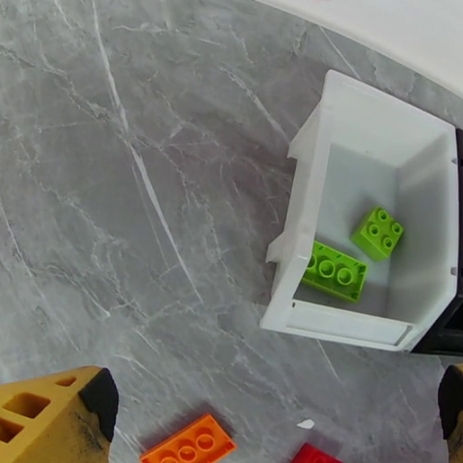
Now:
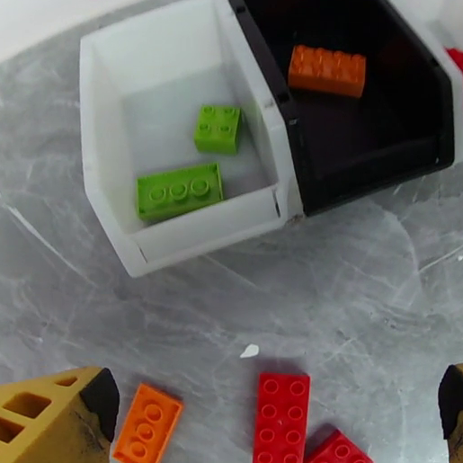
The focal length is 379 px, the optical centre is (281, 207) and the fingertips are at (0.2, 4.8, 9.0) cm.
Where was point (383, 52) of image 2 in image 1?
out of view
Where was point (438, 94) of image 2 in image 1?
out of view
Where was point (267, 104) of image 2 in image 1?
[452, 271]
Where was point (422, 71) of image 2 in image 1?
out of view
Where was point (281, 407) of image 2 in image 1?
out of view
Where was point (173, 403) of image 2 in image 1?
[229, 441]
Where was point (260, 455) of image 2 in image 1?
out of view
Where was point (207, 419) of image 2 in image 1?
[242, 460]
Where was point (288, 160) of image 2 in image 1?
[435, 316]
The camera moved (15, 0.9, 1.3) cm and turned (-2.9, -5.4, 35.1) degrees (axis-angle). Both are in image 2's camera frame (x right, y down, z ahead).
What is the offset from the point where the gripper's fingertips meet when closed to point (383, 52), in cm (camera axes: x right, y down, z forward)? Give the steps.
In image 1: out of view, so can't triangulate
Estimated depth ≈ 27.9 cm
Right of the camera ≈ 8.3 cm
Down from the camera ≈ -12.5 cm
From the fingertips = (right, down, depth) - fingertips = (8.3, -12.5, 27.9) - (0.2, 4.8, 9.0) = (8.1, -17.3, 18.9) cm
Is that point where the fingertips would close? no
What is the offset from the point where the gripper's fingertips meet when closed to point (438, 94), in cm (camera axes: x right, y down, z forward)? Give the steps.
In image 1: out of view, so can't triangulate
Estimated depth ≈ 23.2 cm
Right of the camera ≈ 10.7 cm
Down from the camera ≈ -7.6 cm
From the fingertips = (right, down, depth) - fingertips = (10.7, -7.6, 23.2) - (0.2, 4.8, 9.0) = (10.5, -12.4, 14.2) cm
Is that point where the fingertips would close? no
